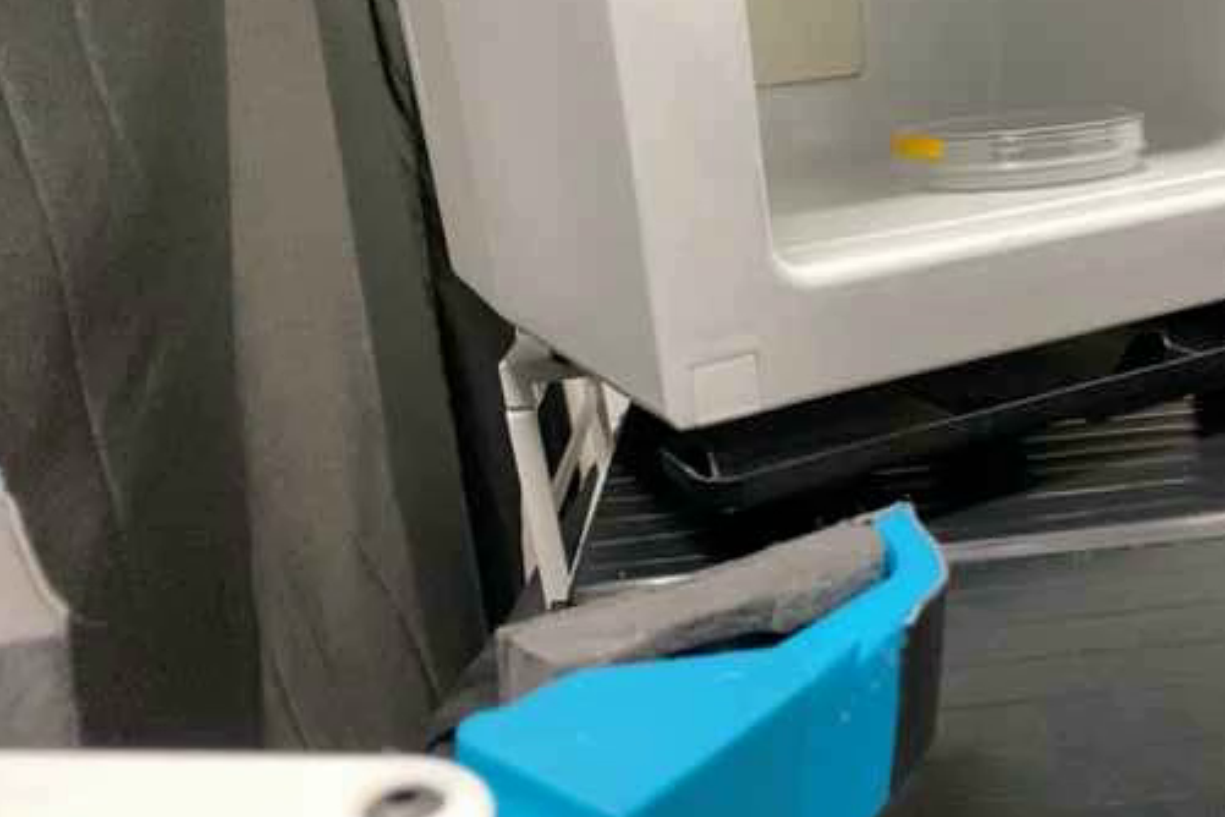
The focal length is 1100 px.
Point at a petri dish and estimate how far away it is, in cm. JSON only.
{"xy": [1052, 145], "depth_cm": 38.6}
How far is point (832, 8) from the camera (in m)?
0.553
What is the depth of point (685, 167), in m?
0.263
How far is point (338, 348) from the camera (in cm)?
75.1
